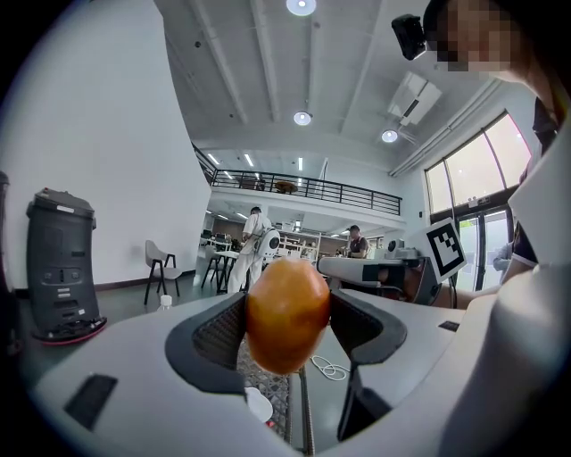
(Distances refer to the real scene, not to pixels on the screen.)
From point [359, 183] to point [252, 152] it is 5.27 m.
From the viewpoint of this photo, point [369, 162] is 4.60 m away.
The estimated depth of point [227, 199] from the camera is 4.73 m.
